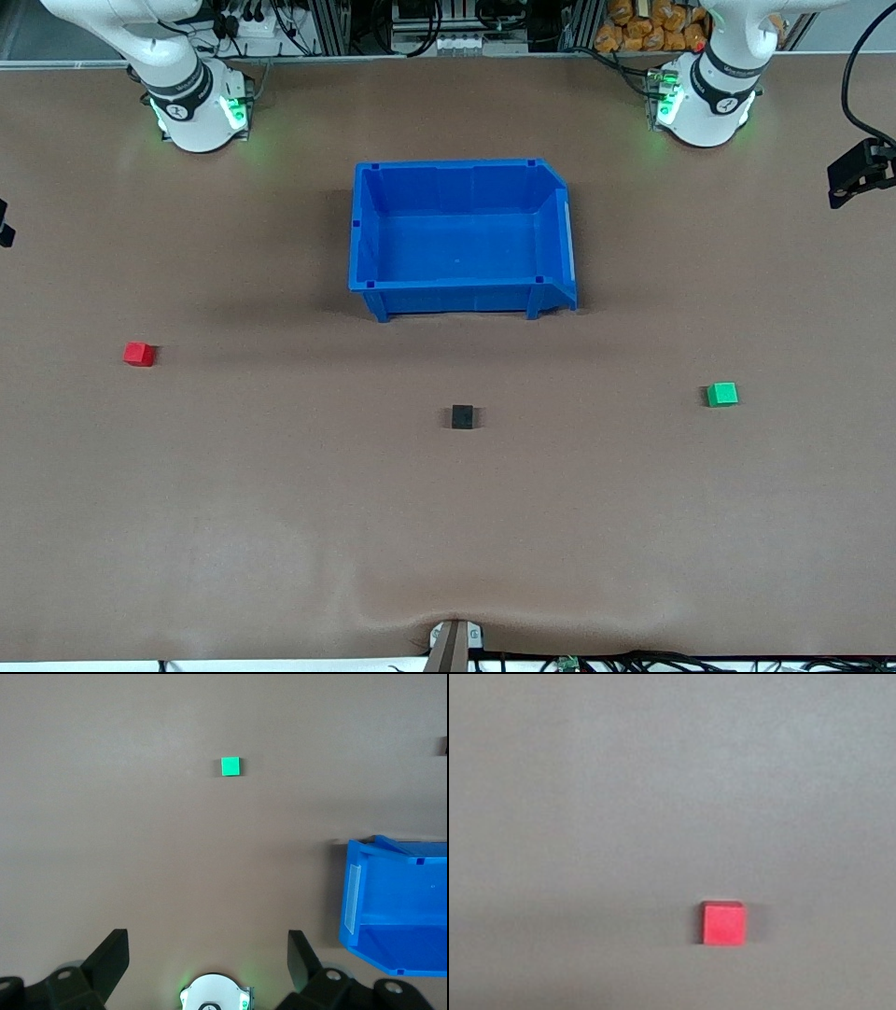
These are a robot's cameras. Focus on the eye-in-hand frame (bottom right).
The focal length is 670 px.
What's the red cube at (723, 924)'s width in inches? 1.6 inches
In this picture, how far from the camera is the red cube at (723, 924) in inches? 23.5 inches
